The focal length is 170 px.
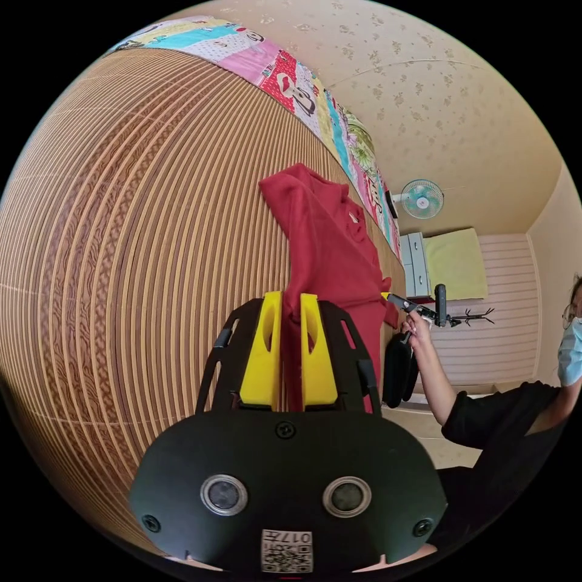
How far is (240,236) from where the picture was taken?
0.181 meters

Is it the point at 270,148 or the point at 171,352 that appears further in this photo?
the point at 270,148

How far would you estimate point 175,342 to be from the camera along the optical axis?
0.124 meters

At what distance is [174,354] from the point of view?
122 millimetres

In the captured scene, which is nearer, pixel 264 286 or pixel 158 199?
pixel 158 199

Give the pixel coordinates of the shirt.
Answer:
[327,242]

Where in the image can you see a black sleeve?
(498, 418)

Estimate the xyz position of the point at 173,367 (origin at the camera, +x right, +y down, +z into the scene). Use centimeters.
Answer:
(-10.5, 6.0, 12.0)

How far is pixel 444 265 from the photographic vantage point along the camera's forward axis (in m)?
2.001

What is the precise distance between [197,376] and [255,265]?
133 mm

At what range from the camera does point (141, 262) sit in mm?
104

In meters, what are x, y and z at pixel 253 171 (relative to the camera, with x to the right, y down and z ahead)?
(-0.055, -0.171, 0.193)

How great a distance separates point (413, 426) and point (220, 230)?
240.5 cm

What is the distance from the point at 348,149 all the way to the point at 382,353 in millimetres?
996

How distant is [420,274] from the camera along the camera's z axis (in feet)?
6.969

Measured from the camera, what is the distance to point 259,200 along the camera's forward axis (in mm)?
201

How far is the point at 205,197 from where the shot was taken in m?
0.146

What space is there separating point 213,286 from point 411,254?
2.866m

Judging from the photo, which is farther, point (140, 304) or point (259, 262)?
point (259, 262)
